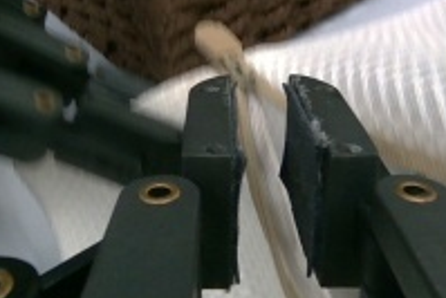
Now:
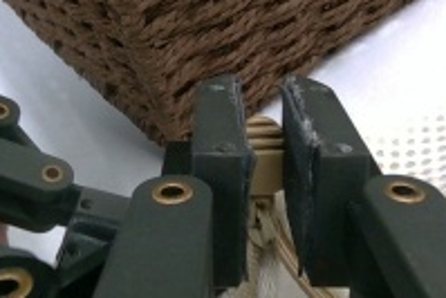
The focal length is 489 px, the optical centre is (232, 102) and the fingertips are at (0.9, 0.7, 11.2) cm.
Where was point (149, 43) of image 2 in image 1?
out of view
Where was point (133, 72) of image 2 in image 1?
[134, 23]
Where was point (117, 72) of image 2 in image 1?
[119, 25]
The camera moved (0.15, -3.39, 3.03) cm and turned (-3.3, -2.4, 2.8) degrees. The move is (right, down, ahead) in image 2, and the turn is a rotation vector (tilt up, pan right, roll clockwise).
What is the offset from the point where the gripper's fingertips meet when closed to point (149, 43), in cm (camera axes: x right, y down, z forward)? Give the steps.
In image 1: out of view, so can't triangulate
Depth ~ 15.3 cm
Right of the camera = (x - centre x) * depth / focal length = (149 - 232) * 15.3 / 489 = -2.6 cm
Down from the camera = (y - centre y) * depth / focal length = (43 - 102) * 15.3 / 489 = -1.8 cm
From the fingertips = (right, down, depth) - fingertips = (-2.6, -1.8, 15.3) - (0.9, 0.7, 11.2) = (-3.5, -2.5, 4.1) cm
Would closing now pinch that exact spot? no
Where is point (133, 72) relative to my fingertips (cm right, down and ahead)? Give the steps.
In image 1: (134, 23)
Lens distortion: small
With the camera's turn undone = (134, 23) rotated by (3.3, 2.4, -2.8) degrees = (150, -1)
Shift in y = -1 - 72 = -73 px
Pixels from centre = -1 - 102 = -103 px
Depth = (focal length * move down - pixels from centre * move ahead) / shift = (489 * (-3.39) - (-103) * 3.03) / (-73) = (-1657.71 - (-312.09)) / (-73) = -1345.62 / (-73) = 18.4 cm
Right of the camera = (x - centre x) * depth / focal length = (133 - 232) * 18.4 / 489 = -3.7 cm
Down from the camera = (y - centre y) * depth / focal length = (72 - 102) * 18.4 / 489 = -1.1 cm
From the fingertips = (right, down, depth) - fingertips = (-3.7, -1.1, 18.4) - (0.9, 0.7, 11.2) = (-4.6, -1.8, 7.2) cm
Would closing now pinch that exact spot? no
